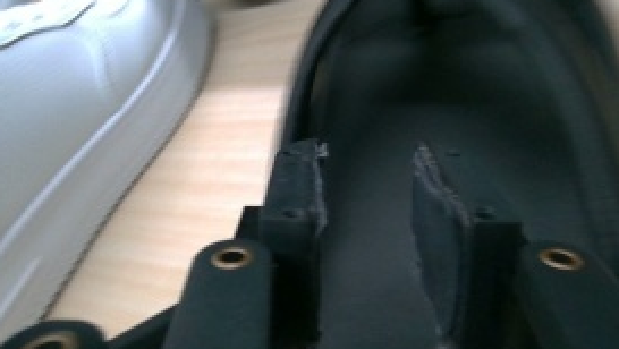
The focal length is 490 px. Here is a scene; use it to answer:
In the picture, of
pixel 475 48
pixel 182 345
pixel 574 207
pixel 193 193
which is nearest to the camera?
pixel 182 345

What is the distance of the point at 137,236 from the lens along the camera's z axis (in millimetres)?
225

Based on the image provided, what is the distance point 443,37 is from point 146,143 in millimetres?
153

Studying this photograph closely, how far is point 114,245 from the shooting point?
227mm

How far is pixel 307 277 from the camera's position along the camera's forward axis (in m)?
0.079

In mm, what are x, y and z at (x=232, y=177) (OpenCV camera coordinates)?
(-35, 1, 224)

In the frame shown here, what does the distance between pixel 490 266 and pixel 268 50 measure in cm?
22.4

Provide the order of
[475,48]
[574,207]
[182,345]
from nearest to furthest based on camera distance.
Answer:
[182,345] < [574,207] < [475,48]

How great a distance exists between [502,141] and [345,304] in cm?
8.0

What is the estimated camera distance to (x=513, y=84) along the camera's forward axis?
185 mm

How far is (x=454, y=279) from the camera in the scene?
80 millimetres

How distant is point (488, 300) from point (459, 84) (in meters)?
0.134

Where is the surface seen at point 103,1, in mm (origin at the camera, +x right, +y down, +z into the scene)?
(-108, -91, 256)

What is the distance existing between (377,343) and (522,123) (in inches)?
3.68

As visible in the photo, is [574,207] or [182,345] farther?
[574,207]

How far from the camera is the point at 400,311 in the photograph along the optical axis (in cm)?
15.0

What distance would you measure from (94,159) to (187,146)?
0.045 meters

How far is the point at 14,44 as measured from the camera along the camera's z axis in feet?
0.693

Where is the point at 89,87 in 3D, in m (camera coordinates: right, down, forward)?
(-0.101, -0.040, 0.226)

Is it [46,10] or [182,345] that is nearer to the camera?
[182,345]

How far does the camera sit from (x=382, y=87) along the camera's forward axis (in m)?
0.211

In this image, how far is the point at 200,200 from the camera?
0.224 metres

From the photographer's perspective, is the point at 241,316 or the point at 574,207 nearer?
the point at 241,316
